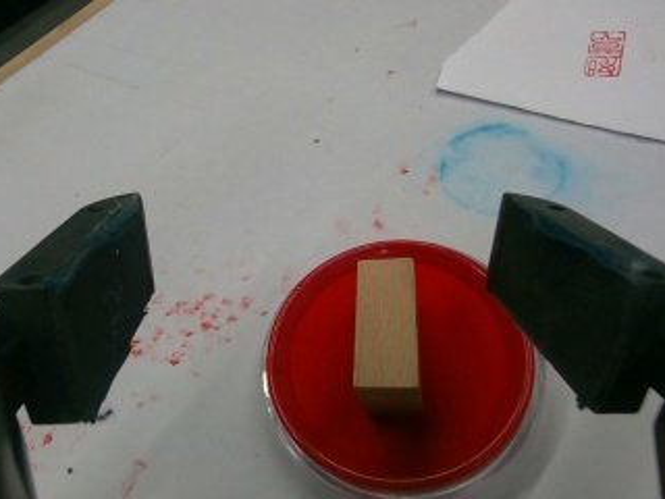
Is the surface at column 458, row 437 nearer to the point the photo was taken from than the surface at column 252, row 242? Return a boolean. true
Could you estimate how far the surface at column 632, row 50 is from the camera (millimetres)? Answer in a sentence. The surface at column 632, row 50 has a depth from the camera of 203 mm.
What's the distance to the surface at column 7, row 113 from the camera position (millimetres)? Answer in a sentence. In this image, the depth of the surface at column 7, row 113 is roughly 318 mm.
What is the distance between the surface at column 23, row 36 and the surface at column 632, row 50, measured point to point (millimetres)? Answer in a sentence. In the real scene, the surface at column 23, row 36 and the surface at column 632, row 50 are separated by 1823 mm, point to point.
Taking 670 mm as the threshold, is the surface at column 23, row 36 beyond it from the camera? Return a boolean. true
Depth of the surface at column 161, row 391 from the viewer (millimetres)? Answer in a sentence. From the lens, the surface at column 161, row 391 is about 157 mm away.
what depth is the surface at column 109, row 233 at
Report lengths in millimetres. Answer in a sentence. The depth of the surface at column 109, row 233 is 82 mm.
Let me check the distance from the surface at column 252, row 242 to the surface at column 161, row 391. Report lengths in millimetres. Answer in a sentence. The estimated distance from the surface at column 161, row 391 to the surface at column 252, row 242 is 68 mm.
